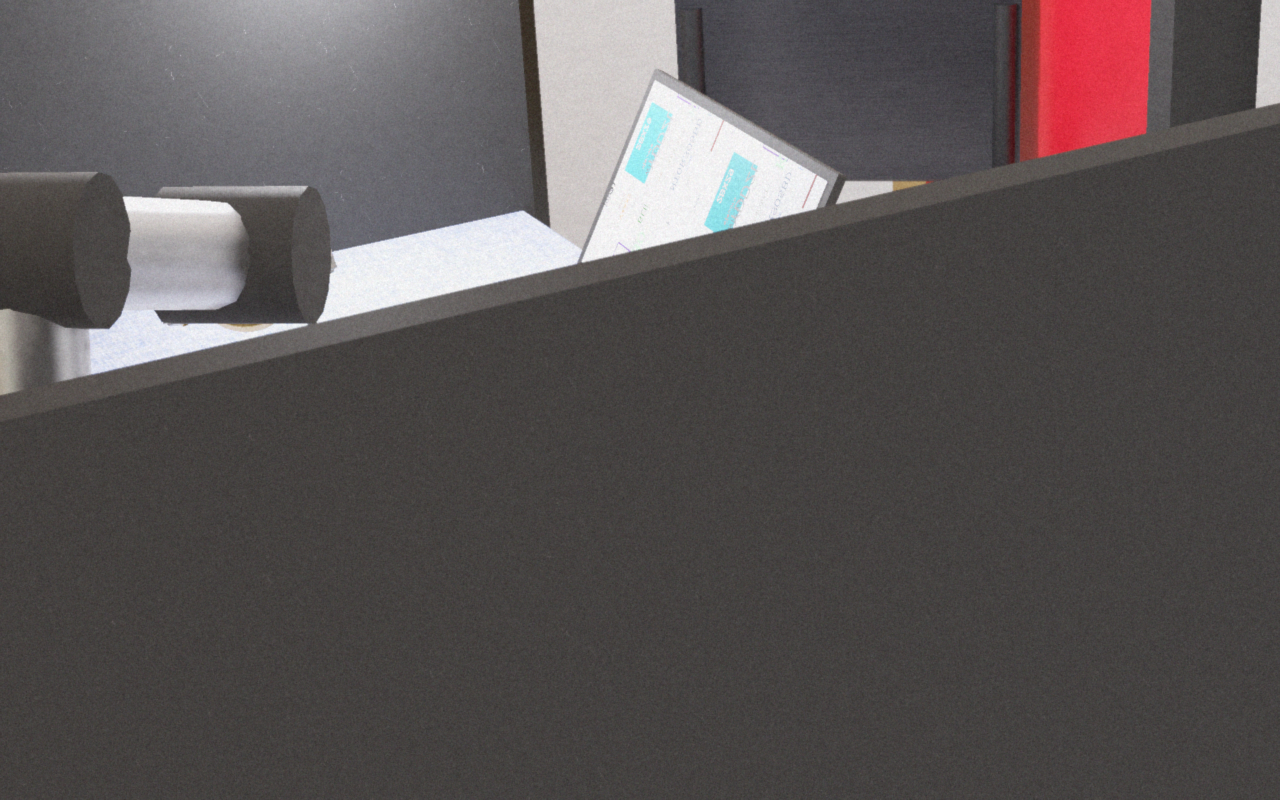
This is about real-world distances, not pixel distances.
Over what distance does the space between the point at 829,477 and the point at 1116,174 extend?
0.15 meters

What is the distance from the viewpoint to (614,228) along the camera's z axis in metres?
1.90

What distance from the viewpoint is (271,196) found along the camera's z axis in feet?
4.65

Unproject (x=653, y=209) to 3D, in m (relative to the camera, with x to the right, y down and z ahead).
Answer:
(0.011, -0.153, 1.853)

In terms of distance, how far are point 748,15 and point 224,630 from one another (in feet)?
7.12

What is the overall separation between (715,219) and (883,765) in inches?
36.43

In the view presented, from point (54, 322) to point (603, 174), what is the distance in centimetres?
361.8

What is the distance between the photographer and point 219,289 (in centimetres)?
139.1

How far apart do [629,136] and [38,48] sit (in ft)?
1.62

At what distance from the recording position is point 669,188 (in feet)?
6.04

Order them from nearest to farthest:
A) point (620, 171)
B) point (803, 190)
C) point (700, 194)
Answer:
point (803, 190) → point (700, 194) → point (620, 171)

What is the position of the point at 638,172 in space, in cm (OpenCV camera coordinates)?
(-0.1, -18.6, 189.0)

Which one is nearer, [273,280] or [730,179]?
[273,280]

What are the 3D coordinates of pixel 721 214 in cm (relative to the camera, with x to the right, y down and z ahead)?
(6.2, -14.1, 176.1)

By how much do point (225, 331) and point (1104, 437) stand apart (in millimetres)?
1177

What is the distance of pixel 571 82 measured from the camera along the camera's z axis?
5479mm

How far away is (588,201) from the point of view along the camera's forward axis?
4687mm

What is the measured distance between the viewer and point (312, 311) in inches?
56.84

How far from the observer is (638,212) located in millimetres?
1874

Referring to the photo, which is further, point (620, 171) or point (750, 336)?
point (620, 171)

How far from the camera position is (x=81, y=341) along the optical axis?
50.12 inches

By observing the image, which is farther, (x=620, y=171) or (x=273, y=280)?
(x=620, y=171)

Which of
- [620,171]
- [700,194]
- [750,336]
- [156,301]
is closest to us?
[750,336]
